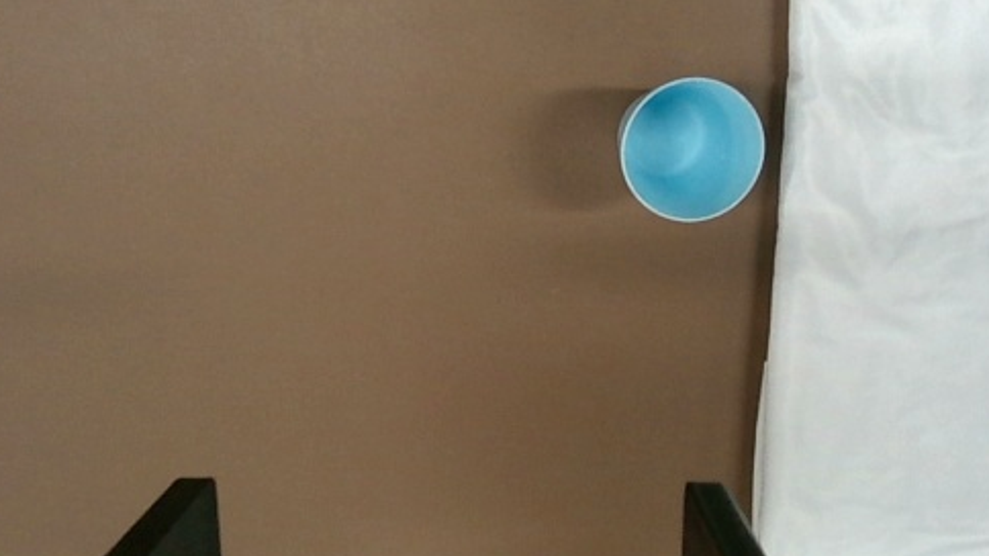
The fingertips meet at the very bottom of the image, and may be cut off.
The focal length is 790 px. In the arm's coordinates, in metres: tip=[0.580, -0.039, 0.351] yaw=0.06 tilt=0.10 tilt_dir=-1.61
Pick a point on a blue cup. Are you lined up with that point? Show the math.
Blue cup: at (689, 150)
Spot straight below the gripper: (490, 225)
Gap right in the image ≈ 0.126 m
Gap up in the image ≈ 0.048 m
Image right, in the arm's axes = (cos(yaw), sin(yaw)) = (cos(0.06), sin(0.06)) = (0.998, 0.060)
Image up, in the arm's axes = (-sin(yaw), cos(yaw)) = (-0.060, 0.998)
Move = gap right × image right + gap up × image up = 0.126 × (0.998, 0.060) + 0.048 × (-0.060, 0.998) = (0.123, 0.055) m
New position = tip + move = (0.580, -0.039) + (0.123, 0.055) = (0.703, 0.016) m
Distance to move = √(0.123² + 0.055²) = 0.135 m
Lined up (within 0.02 m)? 0.135 ≥ 0.02, so no
